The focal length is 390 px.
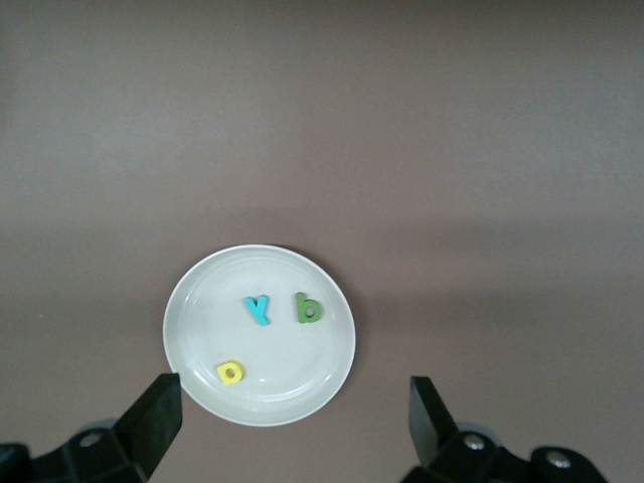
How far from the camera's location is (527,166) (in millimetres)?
388

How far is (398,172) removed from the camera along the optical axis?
0.393 meters

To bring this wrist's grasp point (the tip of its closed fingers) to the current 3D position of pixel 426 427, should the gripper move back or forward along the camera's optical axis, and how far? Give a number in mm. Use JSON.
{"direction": "back", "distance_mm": 41}

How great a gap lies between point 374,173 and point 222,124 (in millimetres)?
160

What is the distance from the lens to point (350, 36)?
373 mm

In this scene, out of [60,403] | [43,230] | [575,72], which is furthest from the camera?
[60,403]

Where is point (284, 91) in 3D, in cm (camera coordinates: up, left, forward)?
(15.0, 4.0, 38.3)

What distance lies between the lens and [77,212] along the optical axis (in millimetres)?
409

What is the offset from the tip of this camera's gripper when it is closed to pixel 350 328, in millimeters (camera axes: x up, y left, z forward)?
(-27, -37, 233)

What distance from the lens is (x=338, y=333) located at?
1.345ft

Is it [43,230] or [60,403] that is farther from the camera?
[60,403]

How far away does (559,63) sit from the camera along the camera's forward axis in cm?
37.1

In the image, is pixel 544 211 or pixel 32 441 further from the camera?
pixel 32 441

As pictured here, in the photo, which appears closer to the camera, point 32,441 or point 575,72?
point 575,72

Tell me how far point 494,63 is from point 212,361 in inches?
16.58

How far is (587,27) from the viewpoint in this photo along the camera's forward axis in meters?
0.366

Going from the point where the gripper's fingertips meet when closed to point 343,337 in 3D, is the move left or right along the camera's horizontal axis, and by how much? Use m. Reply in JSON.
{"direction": "right", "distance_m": 0.031}

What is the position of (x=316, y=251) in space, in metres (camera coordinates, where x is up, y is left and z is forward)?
(-0.008, 0.009, 0.408)

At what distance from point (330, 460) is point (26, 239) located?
418 millimetres

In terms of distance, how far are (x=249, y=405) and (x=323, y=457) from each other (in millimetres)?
110

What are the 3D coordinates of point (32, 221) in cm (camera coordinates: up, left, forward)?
(2.3, 31.2, 41.2)

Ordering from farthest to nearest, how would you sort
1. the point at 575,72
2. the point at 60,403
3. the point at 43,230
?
the point at 60,403 → the point at 43,230 → the point at 575,72

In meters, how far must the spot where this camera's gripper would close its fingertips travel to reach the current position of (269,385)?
0.288

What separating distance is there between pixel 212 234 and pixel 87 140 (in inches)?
6.30

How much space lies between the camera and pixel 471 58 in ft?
1.224

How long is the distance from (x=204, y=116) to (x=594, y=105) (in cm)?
38.4

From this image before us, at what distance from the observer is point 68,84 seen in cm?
38.7
